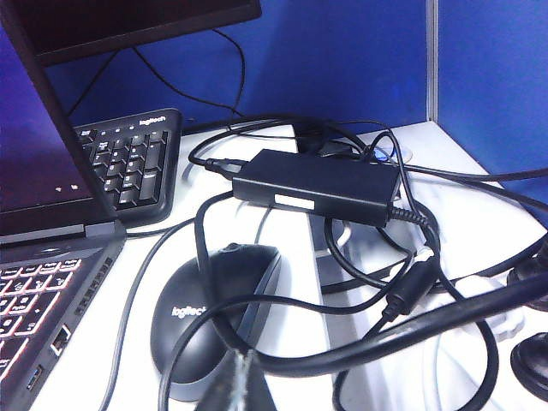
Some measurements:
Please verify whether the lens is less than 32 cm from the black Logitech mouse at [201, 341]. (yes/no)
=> Yes
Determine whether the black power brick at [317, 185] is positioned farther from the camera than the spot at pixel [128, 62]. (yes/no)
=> No
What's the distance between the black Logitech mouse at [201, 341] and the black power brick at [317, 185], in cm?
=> Approx. 16.4 cm
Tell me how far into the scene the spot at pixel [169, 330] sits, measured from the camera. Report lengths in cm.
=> Approx. 19.6 cm
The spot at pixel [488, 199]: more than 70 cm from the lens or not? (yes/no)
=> No
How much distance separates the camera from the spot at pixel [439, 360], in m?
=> Approx. 0.221 m
